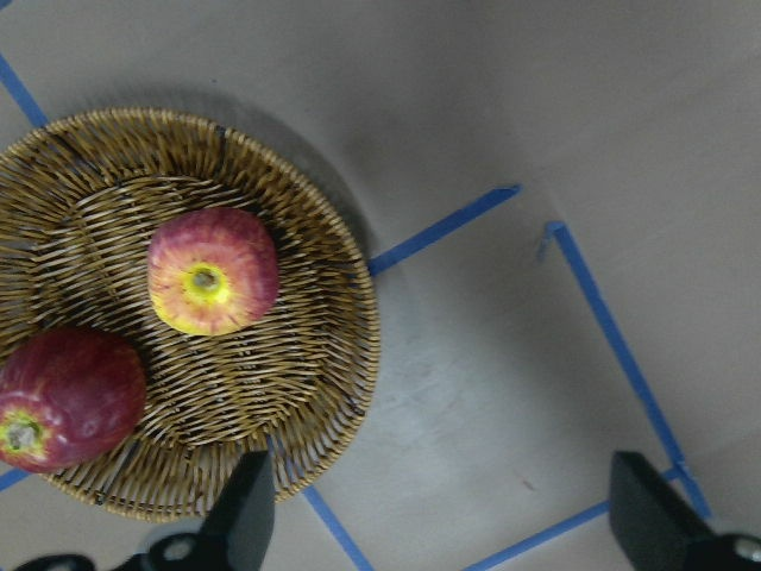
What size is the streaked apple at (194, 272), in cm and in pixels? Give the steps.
True size ≈ 6.4 cm
Endpoints: (149, 276), (277, 266)
Apparent size = √((277 − 149)² + (276 − 266)²) = 128 px
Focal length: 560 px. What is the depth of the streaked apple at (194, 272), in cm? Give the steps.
Distance from the camera = focal length × true size / apparent size = 560 × 6.4 / 128 = 28.0 cm
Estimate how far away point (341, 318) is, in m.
0.347
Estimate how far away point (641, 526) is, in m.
0.119
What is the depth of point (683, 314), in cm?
36.9
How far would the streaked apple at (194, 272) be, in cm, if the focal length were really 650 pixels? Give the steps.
Distance from the camera = focal length × true size / apparent size = 650 × 6.4 / 128 = 32.5 cm
